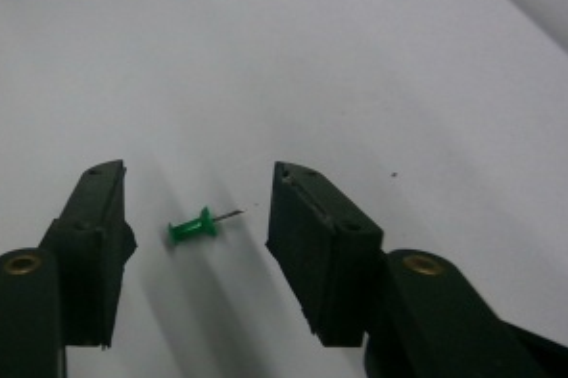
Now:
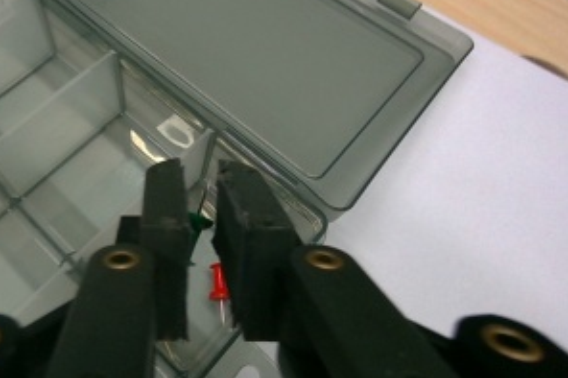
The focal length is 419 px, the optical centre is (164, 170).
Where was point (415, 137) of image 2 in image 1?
out of view
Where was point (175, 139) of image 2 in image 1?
out of view
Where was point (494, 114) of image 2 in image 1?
out of view
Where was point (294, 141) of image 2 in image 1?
out of view
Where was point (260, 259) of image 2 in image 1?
on the gripper
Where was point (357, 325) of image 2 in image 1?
on the gripper
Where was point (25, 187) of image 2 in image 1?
out of view
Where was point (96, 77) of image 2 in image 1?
out of view
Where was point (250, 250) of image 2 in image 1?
on the gripper
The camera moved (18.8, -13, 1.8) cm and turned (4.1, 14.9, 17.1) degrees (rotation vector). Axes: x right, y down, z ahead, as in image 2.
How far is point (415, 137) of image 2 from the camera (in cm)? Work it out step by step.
Same point in image 1: out of view, so can't triangulate
Depth by eye ≈ 18.7 cm
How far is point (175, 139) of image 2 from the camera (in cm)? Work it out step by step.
Same point in image 1: out of view, so can't triangulate
Depth by eye ≈ 18.4 cm
